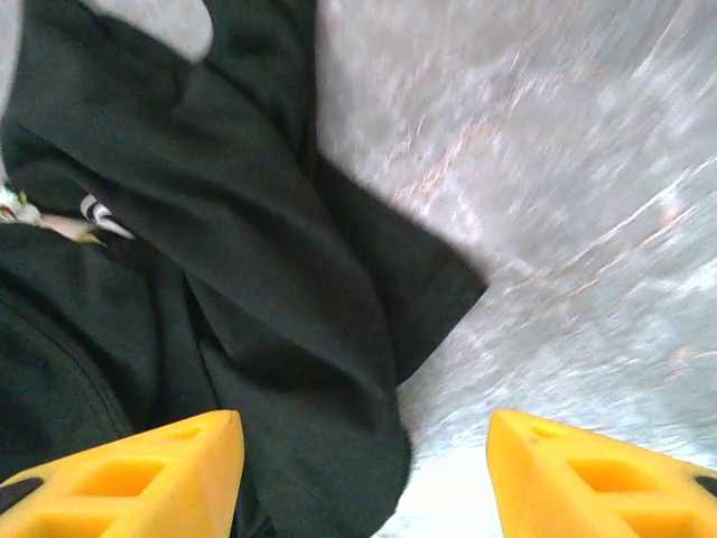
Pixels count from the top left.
estimated depth of the black t-shirt at (224, 258):
6.6 inches
viewer distance to point (540, 411):
7.0 inches
point (306, 410) or point (631, 471) nearer camera:
Point (631, 471)
point (273, 221) depth:
6.8 inches
point (141, 214) z-depth:
7.1 inches
point (137, 294) range from camera:
7.5 inches
point (306, 410) distance from the black t-shirt at (224, 258):
2.6 inches
point (411, 278) z distance from camera:
7.5 inches
